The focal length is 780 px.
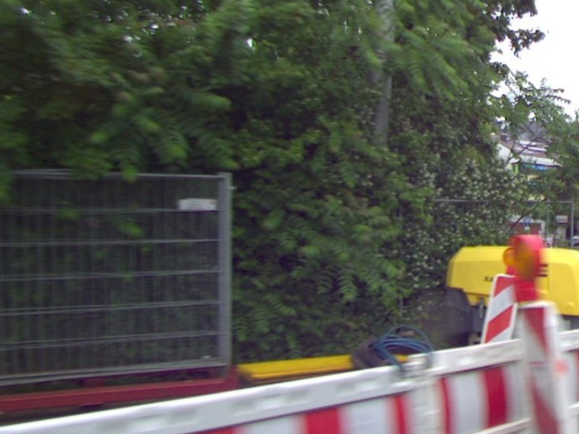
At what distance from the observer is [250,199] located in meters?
8.96

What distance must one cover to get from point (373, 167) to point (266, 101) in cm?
156

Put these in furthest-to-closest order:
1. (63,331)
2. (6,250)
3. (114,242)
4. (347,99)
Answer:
(347,99) → (63,331) → (114,242) → (6,250)

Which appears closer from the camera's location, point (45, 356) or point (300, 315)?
point (45, 356)

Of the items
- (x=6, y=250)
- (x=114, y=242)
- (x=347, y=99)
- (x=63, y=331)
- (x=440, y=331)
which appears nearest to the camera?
(x=6, y=250)

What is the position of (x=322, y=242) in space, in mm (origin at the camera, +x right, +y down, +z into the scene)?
(377, 274, 8552)

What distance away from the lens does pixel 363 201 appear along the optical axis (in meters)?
9.78

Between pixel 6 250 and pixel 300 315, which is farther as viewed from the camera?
pixel 300 315

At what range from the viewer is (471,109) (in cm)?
1240

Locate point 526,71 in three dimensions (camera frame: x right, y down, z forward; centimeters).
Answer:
(351, -211, 1122)

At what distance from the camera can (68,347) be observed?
8.97 m

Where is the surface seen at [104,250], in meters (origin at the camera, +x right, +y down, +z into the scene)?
(-1.70, 0.31, 7.90)

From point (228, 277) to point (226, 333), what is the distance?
3.68ft

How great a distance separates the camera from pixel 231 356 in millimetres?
8701

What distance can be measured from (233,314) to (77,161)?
2301 mm

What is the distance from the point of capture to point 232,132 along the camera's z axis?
8533mm

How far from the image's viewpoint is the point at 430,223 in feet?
34.4

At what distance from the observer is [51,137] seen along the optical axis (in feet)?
25.9

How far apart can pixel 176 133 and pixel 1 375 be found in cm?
258

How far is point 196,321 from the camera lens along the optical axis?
8704 mm

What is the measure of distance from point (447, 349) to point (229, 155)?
310cm

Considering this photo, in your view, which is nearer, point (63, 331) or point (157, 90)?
point (157, 90)

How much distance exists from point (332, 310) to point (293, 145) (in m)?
1.99
